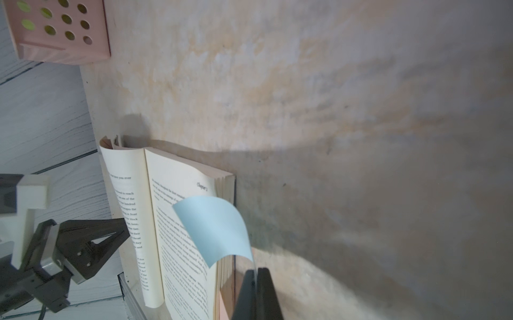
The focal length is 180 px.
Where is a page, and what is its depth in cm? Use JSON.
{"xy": [125, 162], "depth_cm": 19.3}
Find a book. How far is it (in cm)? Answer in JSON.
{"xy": [155, 178], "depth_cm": 18.8}
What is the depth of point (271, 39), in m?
0.088
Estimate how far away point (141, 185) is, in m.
0.203
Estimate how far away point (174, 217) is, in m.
0.175
